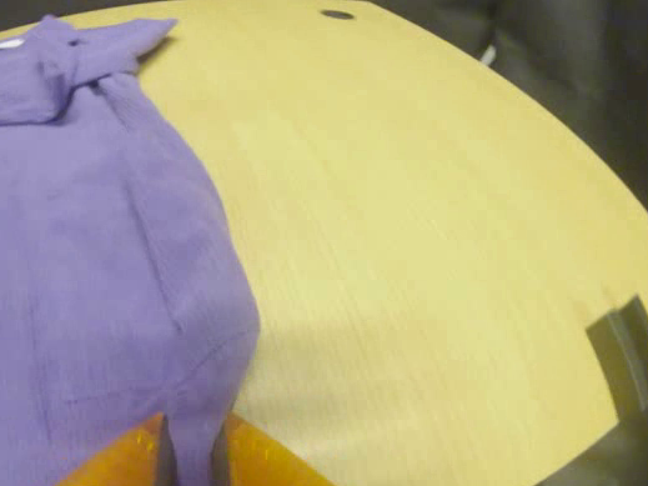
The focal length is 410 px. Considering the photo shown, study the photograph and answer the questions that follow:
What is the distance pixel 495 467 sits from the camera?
0.153m

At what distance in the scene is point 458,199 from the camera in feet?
0.885

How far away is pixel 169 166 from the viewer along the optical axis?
0.216 meters

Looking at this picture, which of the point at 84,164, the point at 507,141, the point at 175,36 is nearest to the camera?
the point at 84,164

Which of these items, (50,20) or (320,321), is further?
(50,20)

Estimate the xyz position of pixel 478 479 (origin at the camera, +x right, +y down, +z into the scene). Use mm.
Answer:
(86, 119, 149)

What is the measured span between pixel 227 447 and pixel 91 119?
26.8 centimetres

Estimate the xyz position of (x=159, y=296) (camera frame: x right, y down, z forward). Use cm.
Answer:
(-7.5, 2.8, 17.0)

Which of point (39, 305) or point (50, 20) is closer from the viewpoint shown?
point (39, 305)

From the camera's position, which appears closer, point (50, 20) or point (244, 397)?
point (244, 397)

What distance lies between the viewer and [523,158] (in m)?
0.333

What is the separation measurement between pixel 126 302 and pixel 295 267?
0.086 metres

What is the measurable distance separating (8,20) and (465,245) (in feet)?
2.466

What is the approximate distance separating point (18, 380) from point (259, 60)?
0.378 metres

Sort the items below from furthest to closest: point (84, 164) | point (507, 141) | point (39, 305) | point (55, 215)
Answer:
point (507, 141), point (84, 164), point (55, 215), point (39, 305)

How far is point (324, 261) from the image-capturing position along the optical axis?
21.0cm

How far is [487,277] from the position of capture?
0.228 meters

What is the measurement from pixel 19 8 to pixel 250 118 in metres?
0.554

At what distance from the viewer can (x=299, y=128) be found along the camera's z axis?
29.0cm

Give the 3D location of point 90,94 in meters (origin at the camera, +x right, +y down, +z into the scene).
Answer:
(-0.179, -0.144, 0.265)

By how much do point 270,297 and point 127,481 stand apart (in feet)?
0.388

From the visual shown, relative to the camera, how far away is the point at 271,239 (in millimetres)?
213

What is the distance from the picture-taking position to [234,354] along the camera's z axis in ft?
0.520
